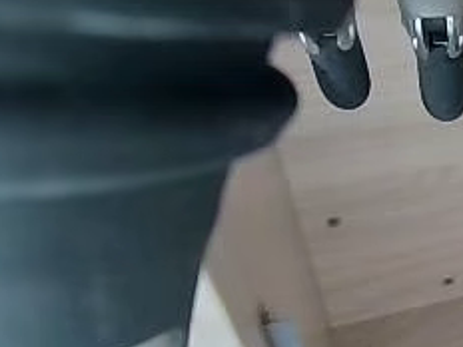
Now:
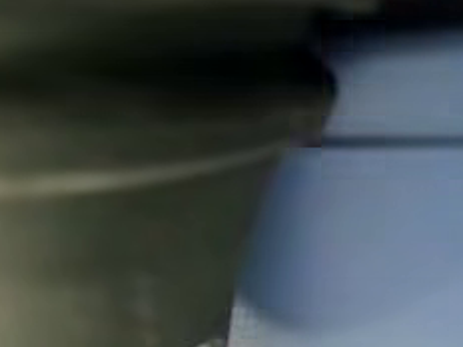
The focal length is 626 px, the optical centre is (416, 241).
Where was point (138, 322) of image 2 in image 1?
on the gripper
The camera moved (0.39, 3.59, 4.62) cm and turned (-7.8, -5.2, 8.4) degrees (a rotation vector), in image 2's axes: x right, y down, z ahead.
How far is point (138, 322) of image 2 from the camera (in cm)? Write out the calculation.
In image 1: it moves with the camera, so can't triangulate
Depth by eye ≈ 6.8 cm
